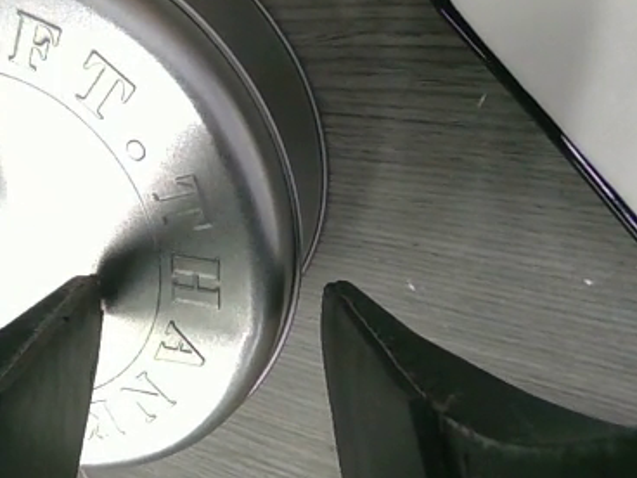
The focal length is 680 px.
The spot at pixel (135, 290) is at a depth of 14.3 centimetres.
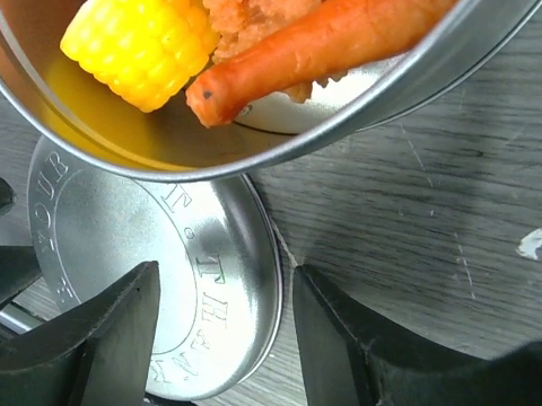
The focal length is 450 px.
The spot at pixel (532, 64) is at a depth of 10.5 centimetres.
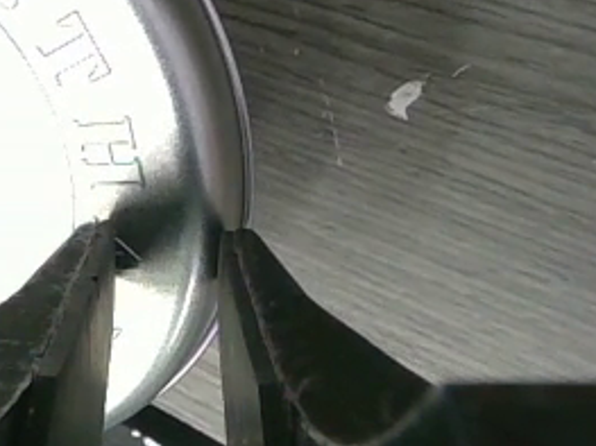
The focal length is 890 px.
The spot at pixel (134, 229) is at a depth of 14.5 centimetres.
